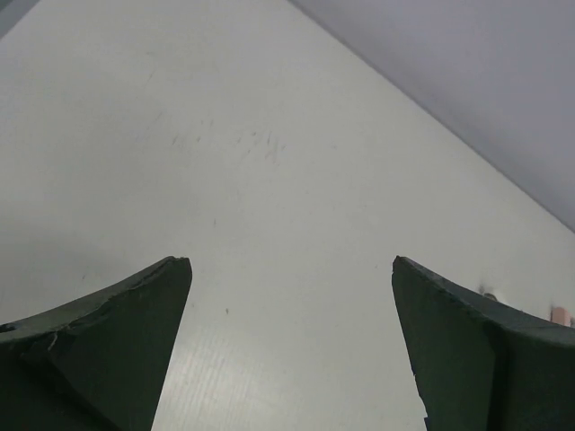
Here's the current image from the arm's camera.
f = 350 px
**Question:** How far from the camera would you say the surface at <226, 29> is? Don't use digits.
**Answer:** Four hundred thirty-four millimetres

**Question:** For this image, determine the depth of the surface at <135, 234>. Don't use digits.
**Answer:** Three hundred twenty-six millimetres

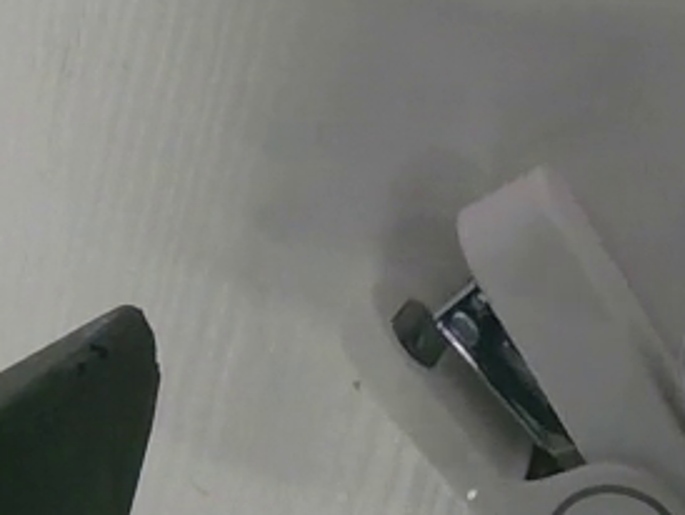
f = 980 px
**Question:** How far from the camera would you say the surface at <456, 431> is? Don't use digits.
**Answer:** One hundred seventy-five millimetres

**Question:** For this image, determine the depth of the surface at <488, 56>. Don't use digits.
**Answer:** One hundred fifty-six millimetres

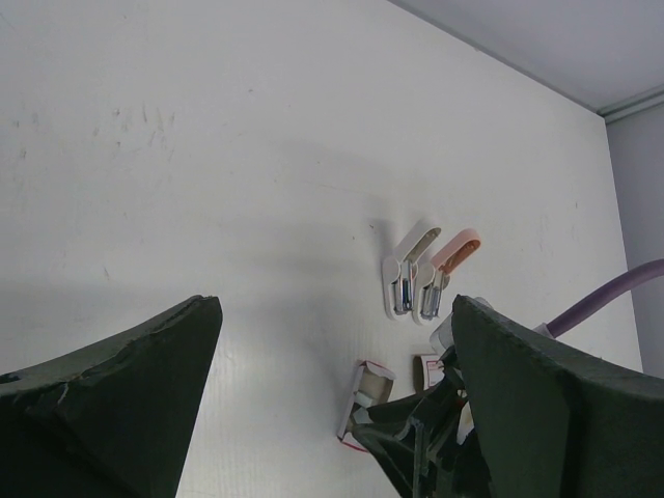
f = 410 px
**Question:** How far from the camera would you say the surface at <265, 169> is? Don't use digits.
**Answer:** Three hundred sixty-six millimetres

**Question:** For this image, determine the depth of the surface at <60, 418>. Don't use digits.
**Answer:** Sixty-six millimetres

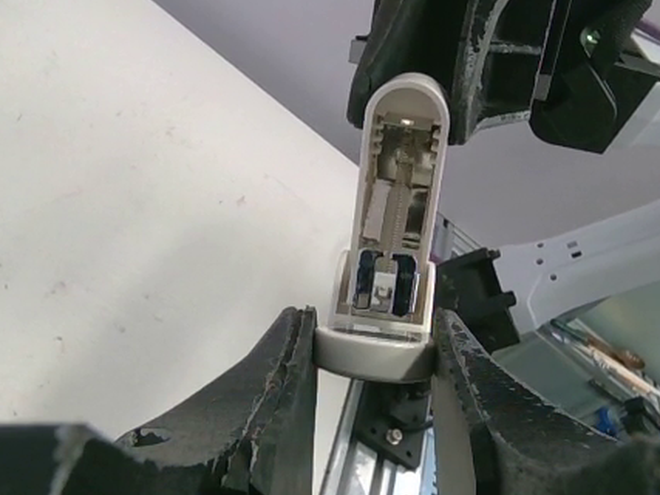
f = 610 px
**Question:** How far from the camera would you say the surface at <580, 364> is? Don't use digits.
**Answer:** Eight hundred thirty-eight millimetres

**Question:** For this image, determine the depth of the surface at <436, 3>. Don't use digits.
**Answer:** One hundred seventy-four millimetres

